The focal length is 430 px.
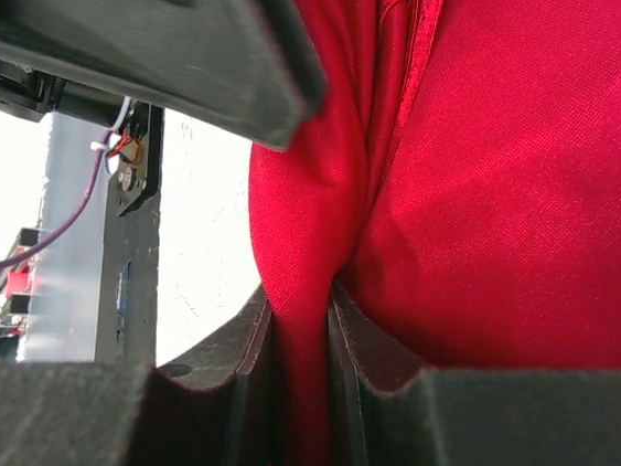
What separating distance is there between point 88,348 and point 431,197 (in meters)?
0.356

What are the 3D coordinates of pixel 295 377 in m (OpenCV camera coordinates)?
(-0.004, 0.037, 0.111)

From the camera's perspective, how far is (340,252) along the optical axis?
0.124m

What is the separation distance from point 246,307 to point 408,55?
0.089m

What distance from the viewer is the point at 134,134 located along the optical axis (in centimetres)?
34.8

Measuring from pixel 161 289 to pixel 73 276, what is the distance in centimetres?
24.6

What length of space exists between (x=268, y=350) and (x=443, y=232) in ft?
0.195

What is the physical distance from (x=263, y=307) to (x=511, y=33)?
0.319 feet

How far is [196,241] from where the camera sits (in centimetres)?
24.1

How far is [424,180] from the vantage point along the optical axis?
12.4 cm

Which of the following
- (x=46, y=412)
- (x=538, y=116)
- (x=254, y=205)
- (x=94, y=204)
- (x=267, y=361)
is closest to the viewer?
(x=46, y=412)

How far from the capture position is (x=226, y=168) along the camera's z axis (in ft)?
0.743

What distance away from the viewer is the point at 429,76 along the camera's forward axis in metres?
0.130

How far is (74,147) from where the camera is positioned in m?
0.570

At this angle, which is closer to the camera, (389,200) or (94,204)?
(389,200)

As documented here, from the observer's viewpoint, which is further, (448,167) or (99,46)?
(448,167)

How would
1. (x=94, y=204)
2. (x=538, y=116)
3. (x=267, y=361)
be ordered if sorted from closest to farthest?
(x=267, y=361) → (x=538, y=116) → (x=94, y=204)

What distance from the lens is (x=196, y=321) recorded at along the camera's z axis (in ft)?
0.744

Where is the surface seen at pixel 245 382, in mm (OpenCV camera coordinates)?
(-10, 23, 66)

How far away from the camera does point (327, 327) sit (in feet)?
0.387

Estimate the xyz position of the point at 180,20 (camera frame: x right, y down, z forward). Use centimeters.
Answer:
(-2.7, -4.4, 8.9)

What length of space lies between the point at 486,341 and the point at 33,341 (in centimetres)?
64.1

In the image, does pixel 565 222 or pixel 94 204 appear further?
pixel 94 204
